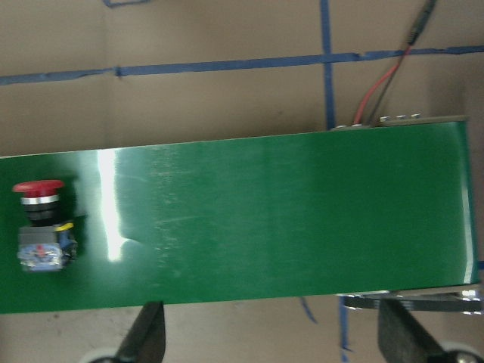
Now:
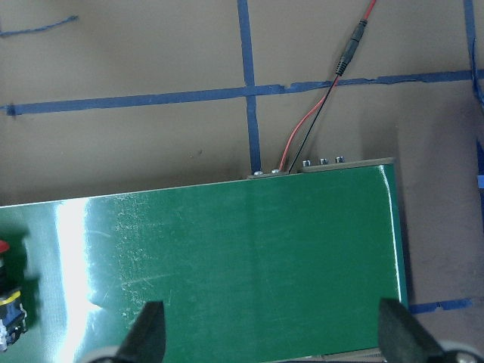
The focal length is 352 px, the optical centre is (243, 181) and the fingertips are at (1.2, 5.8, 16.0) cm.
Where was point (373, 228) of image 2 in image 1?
[443, 180]
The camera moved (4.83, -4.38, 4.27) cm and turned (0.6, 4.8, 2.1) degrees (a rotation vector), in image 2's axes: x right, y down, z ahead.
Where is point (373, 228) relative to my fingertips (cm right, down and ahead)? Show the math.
In image 1: (443, 180)
Lens distortion: small
Without the rotation = (443, 180) rotated by (-0.6, -4.8, -2.1) degrees = (406, 177)
Shift in y = 177 - 228 = -51 px
Pixels from centre = 177 - 181 = -4 px
Depth = (focal length * move down - pixels from centre * move ahead) / shift = (352 * (-4.38) - (-4) * 4.27) / (-51) = (-1541.76 - (-17.08)) / (-51) = -1524.68 / (-51) = 29.9 cm
Right of the camera = (x - centre x) * depth / focal length = (373 - 243) * 29.9 / 352 = 11.0 cm
Down from the camera = (y - centre y) * depth / focal length = (228 - 181) * 29.9 / 352 = 4.0 cm
From the fingertips = (right, down, depth) - fingertips = (11.0, 4.0, 29.9) - (1.2, 5.8, 16.0) = (9.8, -1.8, 13.9) cm
Between the fingers? no
